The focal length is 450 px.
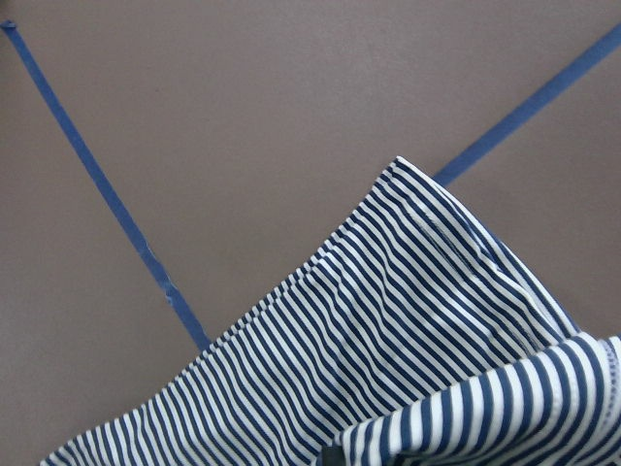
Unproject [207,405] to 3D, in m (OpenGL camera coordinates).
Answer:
(-0.062, -0.102, -0.264)

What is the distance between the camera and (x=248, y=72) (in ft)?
1.02

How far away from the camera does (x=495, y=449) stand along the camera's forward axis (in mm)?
171

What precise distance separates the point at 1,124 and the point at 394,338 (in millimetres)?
351

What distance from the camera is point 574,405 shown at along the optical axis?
0.565 feet

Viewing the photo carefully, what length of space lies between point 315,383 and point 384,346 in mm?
44

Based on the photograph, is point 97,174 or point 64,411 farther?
point 97,174

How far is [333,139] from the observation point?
28.2 centimetres

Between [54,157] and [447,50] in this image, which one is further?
[54,157]

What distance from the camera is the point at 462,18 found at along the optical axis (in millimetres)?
279

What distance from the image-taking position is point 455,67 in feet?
0.90

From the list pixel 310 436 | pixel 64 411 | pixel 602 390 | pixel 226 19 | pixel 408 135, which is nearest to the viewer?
pixel 602 390

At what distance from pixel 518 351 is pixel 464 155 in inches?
4.40

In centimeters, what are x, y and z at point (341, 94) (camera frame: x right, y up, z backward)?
(1.9, 8.8, -28.8)

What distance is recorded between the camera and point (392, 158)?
0.27m

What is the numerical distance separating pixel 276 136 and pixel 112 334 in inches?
6.69

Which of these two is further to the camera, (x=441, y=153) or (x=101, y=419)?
(x=101, y=419)

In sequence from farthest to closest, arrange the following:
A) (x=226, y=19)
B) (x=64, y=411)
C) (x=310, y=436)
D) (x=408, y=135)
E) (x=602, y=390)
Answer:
1. (x=226, y=19)
2. (x=64, y=411)
3. (x=408, y=135)
4. (x=310, y=436)
5. (x=602, y=390)

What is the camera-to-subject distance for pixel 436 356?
9.29 inches

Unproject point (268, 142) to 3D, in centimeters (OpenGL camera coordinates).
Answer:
(-2.8, 5.9, -29.4)

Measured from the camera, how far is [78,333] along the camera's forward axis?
30.5cm

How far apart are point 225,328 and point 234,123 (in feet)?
0.45

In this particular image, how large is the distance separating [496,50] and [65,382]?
1.142ft
